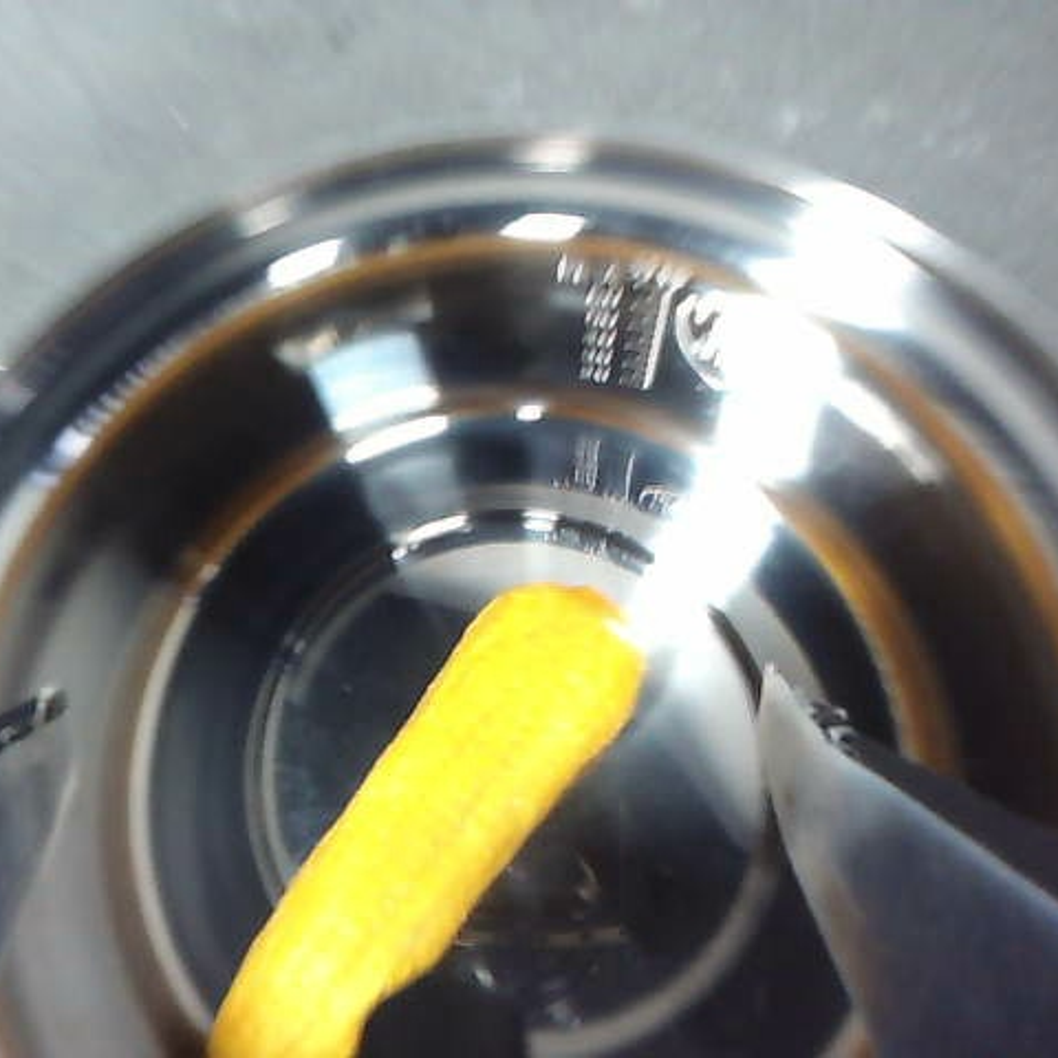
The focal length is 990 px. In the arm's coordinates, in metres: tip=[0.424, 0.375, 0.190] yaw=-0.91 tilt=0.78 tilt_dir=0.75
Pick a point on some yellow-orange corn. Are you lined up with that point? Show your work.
Yellow-orange corn: at (450, 827)
Spot straight below the gripper: (453, 802)
Offset right in the image ~ 0.000 m
Offset up in the image ~ -0.005 m
Image right, in the arm's axes = (cos(yaw), sin(yaw)) = (cos(-0.91), sin(-0.91)) = (0.614, -0.790)
Image up, in the arm's axes = (-sin(yaw), cos(yaw)) = (0.790, 0.614)
Move = offset right * image right + offset up * image up = 0.000 * (0.614, -0.790) + (-0.005) * (0.790, 0.614) = (-0.004, -0.003) m
Target = tip + move = (0.424, 0.375) + (-0.004, -0.003) = (0.420, 0.372) m
Length of the move = sqrt((-0.004)**2 + (-0.003)**2) = 0.005 m
Lined up (within 0.02 m)? 0.005 < 0.02, so yes
